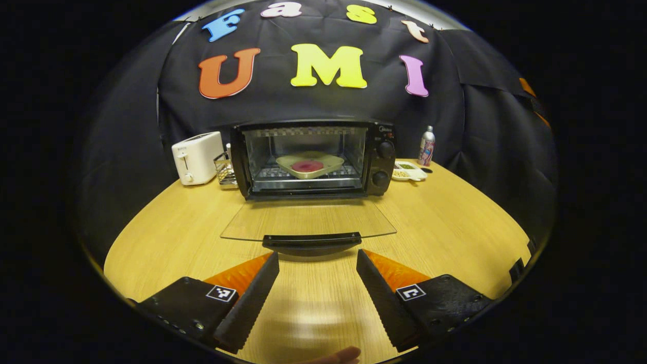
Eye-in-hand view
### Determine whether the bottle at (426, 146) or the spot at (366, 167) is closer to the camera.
spot at (366, 167)

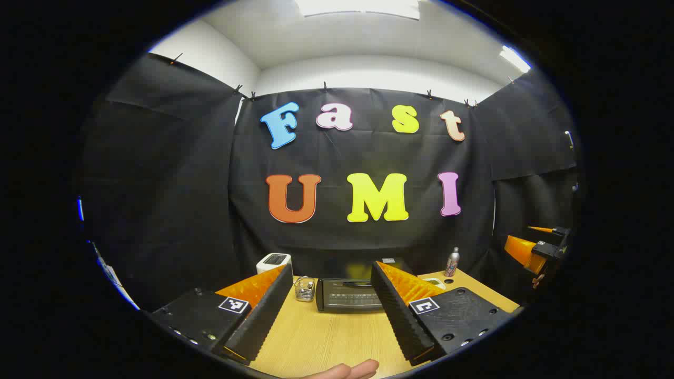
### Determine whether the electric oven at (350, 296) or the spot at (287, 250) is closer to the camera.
electric oven at (350, 296)

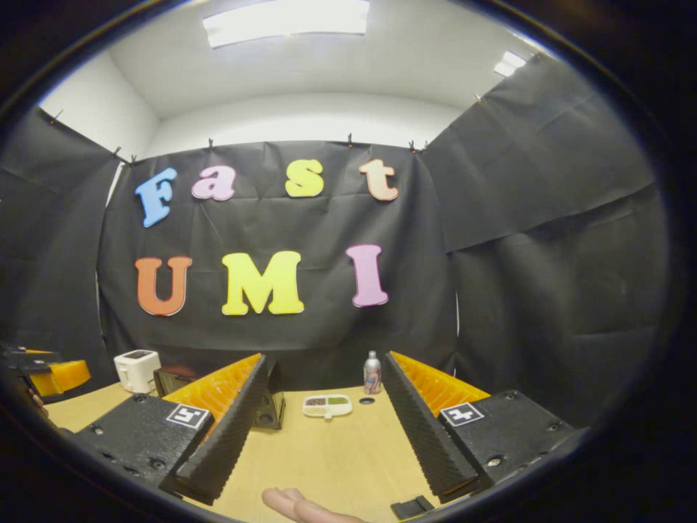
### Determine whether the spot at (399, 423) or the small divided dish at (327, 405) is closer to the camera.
spot at (399, 423)

